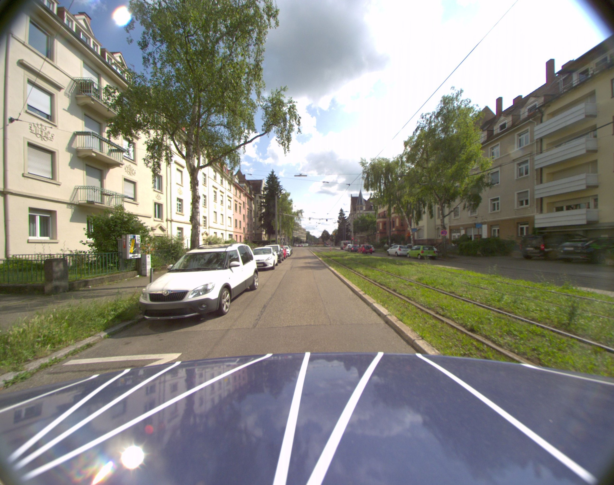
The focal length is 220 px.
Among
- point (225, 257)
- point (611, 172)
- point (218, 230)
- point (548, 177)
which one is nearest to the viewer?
point (225, 257)

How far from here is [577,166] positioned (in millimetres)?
18299

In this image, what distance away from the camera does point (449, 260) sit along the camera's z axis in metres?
20.4

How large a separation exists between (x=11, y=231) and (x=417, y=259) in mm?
28790

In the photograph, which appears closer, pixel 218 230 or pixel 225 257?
pixel 225 257

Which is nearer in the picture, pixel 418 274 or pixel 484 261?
pixel 418 274

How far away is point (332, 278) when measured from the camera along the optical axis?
10097mm

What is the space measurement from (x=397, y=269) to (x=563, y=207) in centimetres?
2097

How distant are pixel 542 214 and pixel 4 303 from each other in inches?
1383

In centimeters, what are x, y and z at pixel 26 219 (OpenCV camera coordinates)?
(-1378, -122, 1054)

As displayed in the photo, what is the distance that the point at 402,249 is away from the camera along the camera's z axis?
85.9ft

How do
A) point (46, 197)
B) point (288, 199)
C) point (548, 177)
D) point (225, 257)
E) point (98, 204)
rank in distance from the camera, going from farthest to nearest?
point (288, 199), point (548, 177), point (98, 204), point (46, 197), point (225, 257)

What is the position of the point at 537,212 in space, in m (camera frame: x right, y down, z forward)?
(22.86, -3.22, 21.51)

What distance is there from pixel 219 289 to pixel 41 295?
6.41 metres

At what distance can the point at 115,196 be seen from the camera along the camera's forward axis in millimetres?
14396

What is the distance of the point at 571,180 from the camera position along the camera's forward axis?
1791 centimetres

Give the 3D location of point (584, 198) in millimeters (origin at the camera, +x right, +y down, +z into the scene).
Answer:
(23150, -3906, 18064)

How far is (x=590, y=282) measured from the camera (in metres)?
9.49

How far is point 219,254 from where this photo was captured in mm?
5757

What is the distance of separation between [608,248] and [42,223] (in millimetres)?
33127

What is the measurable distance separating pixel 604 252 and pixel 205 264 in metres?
22.4

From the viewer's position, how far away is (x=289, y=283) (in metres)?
9.06

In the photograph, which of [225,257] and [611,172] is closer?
[225,257]
